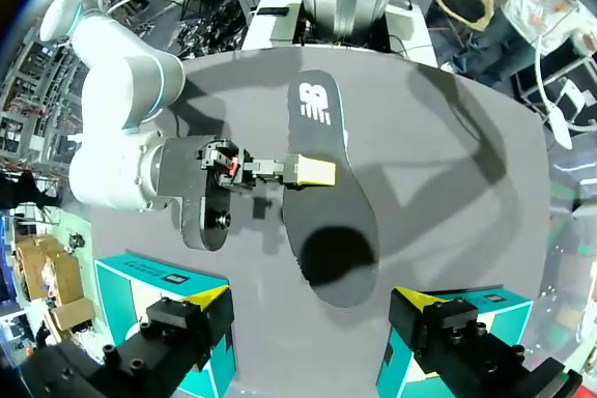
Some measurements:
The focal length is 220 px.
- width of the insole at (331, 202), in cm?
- 7.7 cm.
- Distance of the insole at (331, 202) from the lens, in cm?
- 21.2 cm.
